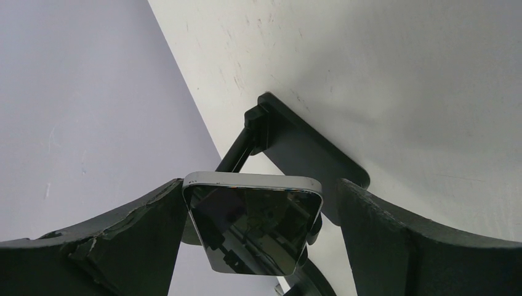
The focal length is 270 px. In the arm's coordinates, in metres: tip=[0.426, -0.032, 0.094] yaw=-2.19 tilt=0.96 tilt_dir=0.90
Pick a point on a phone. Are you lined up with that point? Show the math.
Phone: pixel (254, 212)
Going straight down, the gripper lands at: (262, 183)
Gap right in the image ~ 0.012 m, ignoring height (the point only appears left of the landing spot because of the viewpoint)
Gap up in the image ~ -0.003 m
Image right, in the arm's axes = (cos(yaw), sin(yaw)) = (cos(-2.19), sin(-2.19)) = (-0.580, -0.814)
Image up, in the arm's axes = (-sin(yaw), cos(yaw)) = (0.814, -0.580)
Move = gap right * image right + gap up * image up = 0.012 * (-0.580, -0.814) + (-0.003) * (0.814, -0.580) = (-0.009, -0.008) m
Target = tip + move = (0.426, -0.032) + (-0.009, -0.008) = (0.417, -0.040) m
Distance to move = sqrt((-0.009)**2 + (-0.008)**2) = 0.012 m
Lined up (within 0.02 m)? 0.012 < 0.02, so yes
